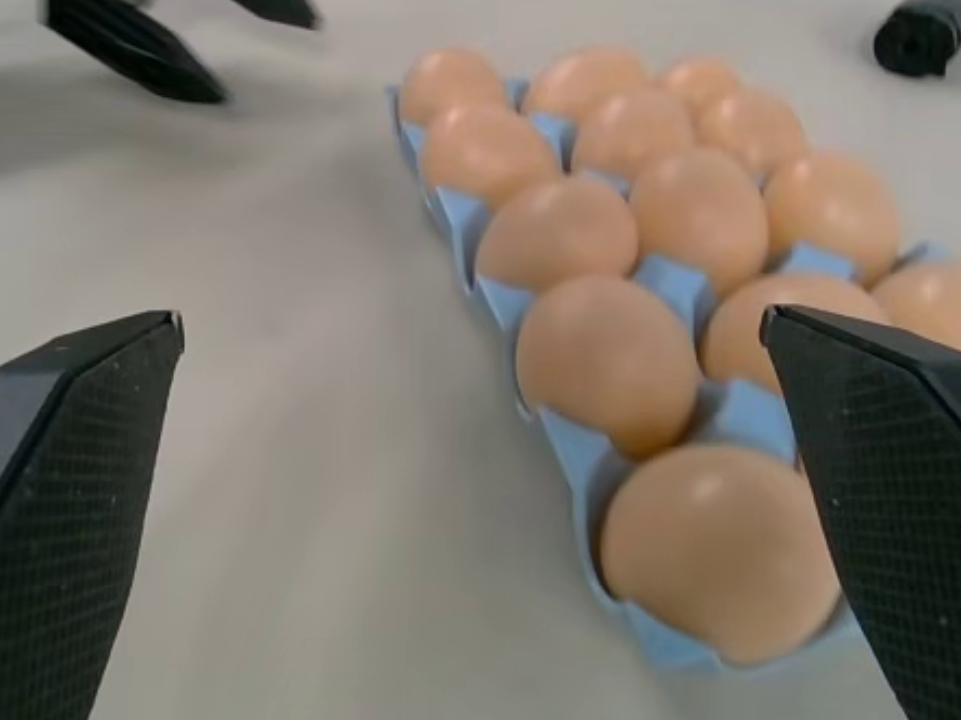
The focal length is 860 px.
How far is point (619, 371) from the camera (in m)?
0.199
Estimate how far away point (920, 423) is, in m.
0.073
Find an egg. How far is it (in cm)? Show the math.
Position in the image: (606, 358)
Edges: (524, 316), (695, 402)
Size in pixels = sqrt((695 - 524)^2 + (402 - 316)^2) = 191 px
True size: about 4.5 cm
Depth = focal length * true size / size in pixels = 860 * 4.5 / 191 = 20.3 cm
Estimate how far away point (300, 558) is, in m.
0.189
